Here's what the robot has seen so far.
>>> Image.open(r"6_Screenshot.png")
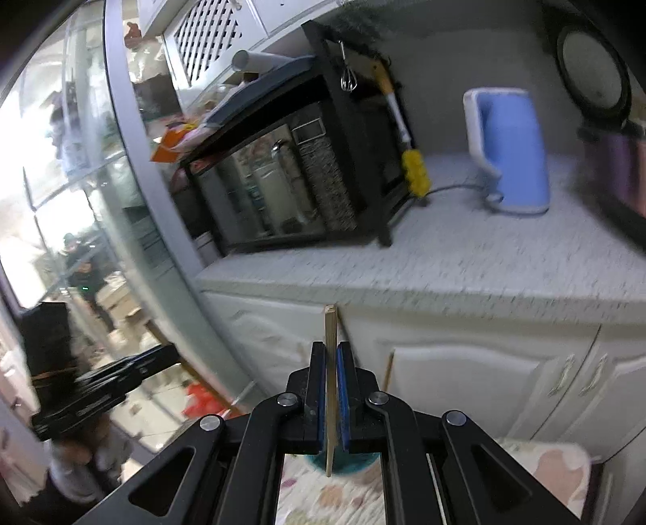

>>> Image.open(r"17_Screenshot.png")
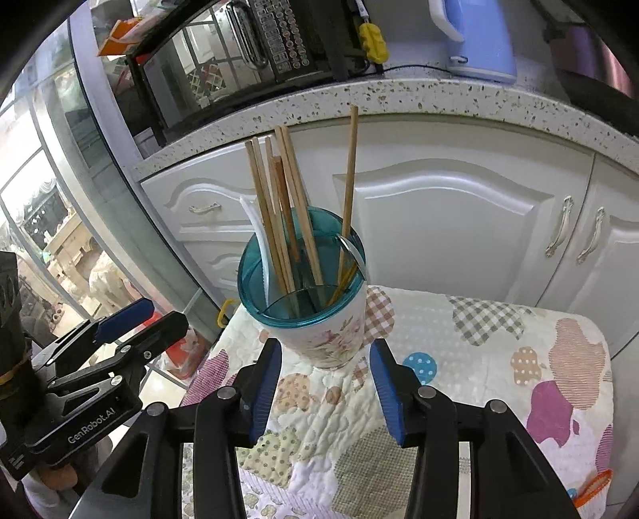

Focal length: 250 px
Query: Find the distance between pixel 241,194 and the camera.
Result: 39.6 cm.
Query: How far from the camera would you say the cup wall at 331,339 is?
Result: 21.4 cm.
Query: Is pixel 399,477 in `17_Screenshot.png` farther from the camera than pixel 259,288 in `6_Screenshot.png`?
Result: No.
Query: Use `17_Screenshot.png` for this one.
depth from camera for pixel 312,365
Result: 27.7 cm.
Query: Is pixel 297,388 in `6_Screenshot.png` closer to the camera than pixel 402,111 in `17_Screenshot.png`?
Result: Yes.
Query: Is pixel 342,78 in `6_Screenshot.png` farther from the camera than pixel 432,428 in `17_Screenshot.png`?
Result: Yes.
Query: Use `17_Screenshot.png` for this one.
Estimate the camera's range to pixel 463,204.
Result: 28.2 cm.
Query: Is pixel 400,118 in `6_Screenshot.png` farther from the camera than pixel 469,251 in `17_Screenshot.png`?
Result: Yes.
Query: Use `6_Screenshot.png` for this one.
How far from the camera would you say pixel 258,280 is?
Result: 47.4 cm.
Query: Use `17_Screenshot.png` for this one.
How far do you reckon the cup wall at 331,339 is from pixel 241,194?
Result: 31.3 cm.
